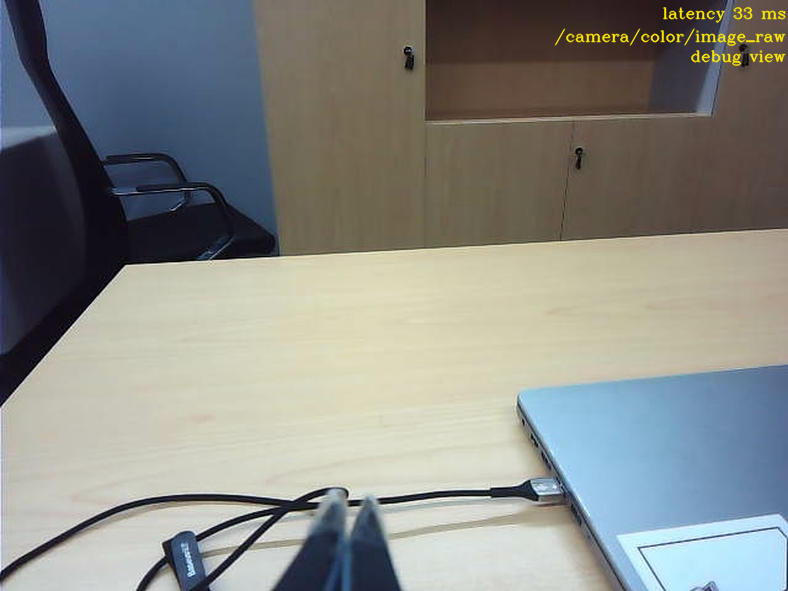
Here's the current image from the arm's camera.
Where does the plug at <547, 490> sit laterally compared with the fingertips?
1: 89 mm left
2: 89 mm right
2
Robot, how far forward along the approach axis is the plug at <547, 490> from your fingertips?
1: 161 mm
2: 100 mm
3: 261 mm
1
